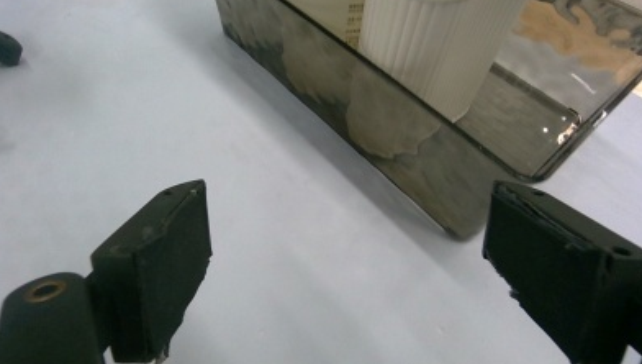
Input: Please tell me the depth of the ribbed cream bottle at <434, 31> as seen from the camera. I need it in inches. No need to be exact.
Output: 6 in
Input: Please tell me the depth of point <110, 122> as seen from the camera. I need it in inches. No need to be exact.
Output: 10 in
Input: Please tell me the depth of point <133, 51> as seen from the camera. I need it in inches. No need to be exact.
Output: 11 in
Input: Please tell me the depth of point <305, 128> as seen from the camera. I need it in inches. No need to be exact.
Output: 10 in
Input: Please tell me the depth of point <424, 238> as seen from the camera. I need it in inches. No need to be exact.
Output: 8 in
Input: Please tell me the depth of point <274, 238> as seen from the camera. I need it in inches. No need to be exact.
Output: 8 in
